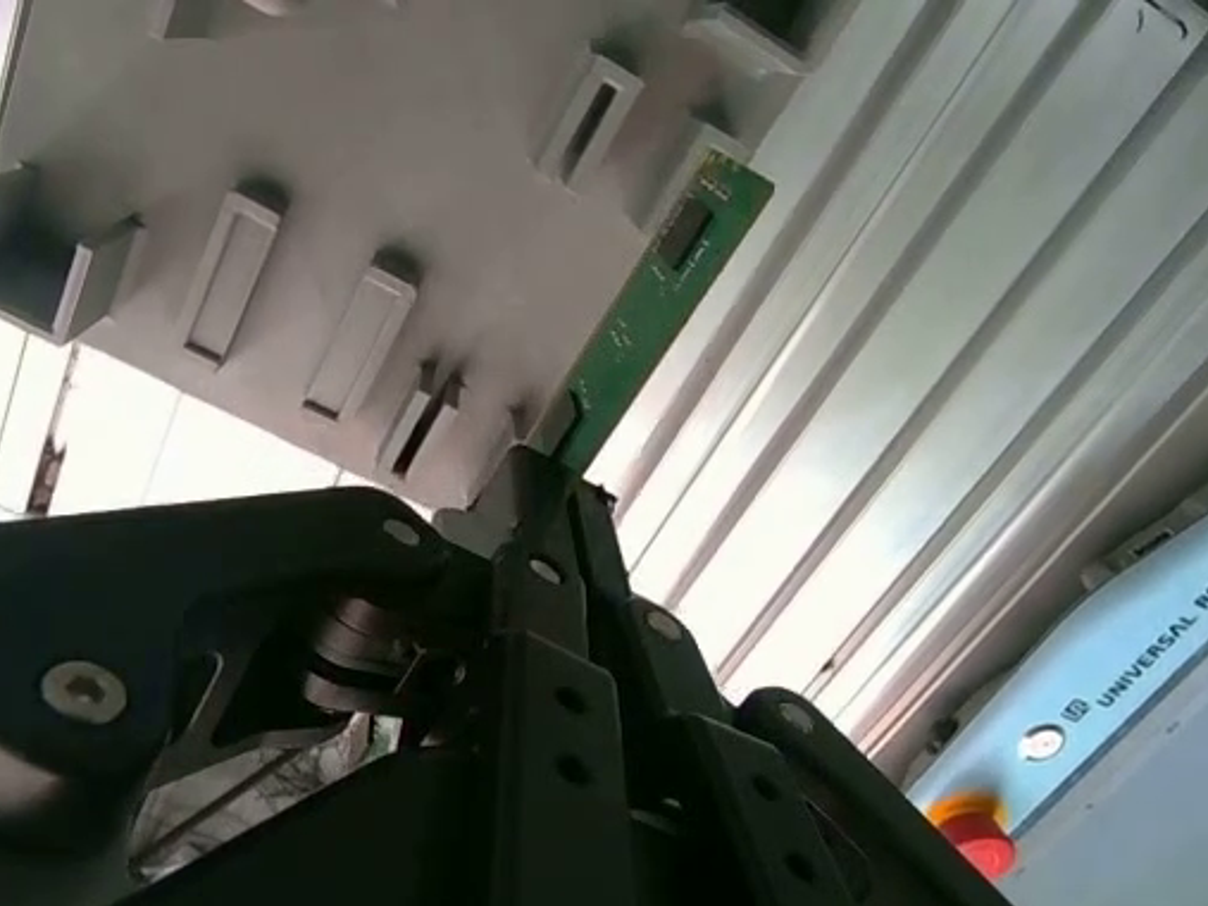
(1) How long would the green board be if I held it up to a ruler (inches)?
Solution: Approx. 2.2 inches.
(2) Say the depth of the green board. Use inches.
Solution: Approx. 6.0 inches.
